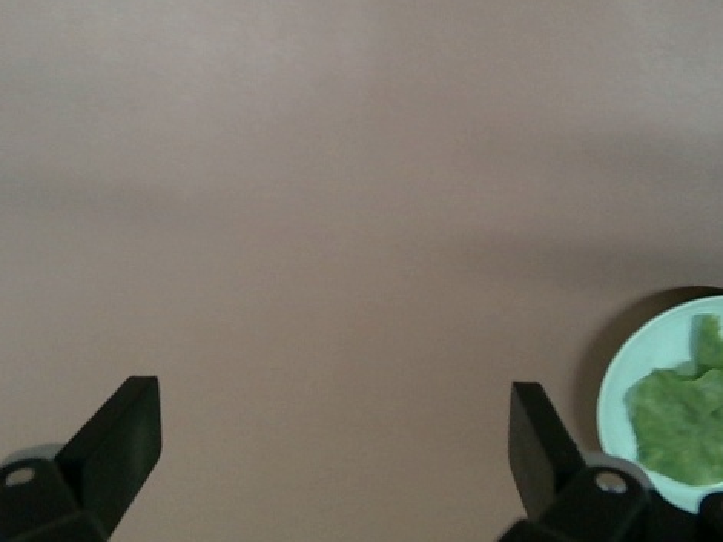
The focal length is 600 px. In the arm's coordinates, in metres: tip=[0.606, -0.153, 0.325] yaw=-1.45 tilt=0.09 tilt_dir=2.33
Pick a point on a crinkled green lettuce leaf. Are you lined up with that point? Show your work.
Crinkled green lettuce leaf: at (697, 413)
Going straight down, the gripper lands at: (389, 204)
Error right in the image ~ 0.254 m
Error up in the image ~ -0.178 m
Image right, in the arm's axes = (cos(yaw), sin(yaw)) = (cos(-1.45), sin(-1.45)) = (0.121, -0.993)
Image up, in the arm's axes = (-sin(yaw), cos(yaw)) = (0.993, 0.121)
Move = error right * image right + error up * image up = 0.254 * (0.121, -0.993) + (-0.178) * (0.993, 0.121) = (-0.146, -0.274) m
Target = tip + move = (0.606, -0.153) + (-0.146, -0.274) = (0.460, -0.427) m
Length of the move = sqrt((-0.146)**2 + (-0.274)**2) = 0.310 m
Lined up (within 0.02 m)? 0.310 >= 0.02, so no
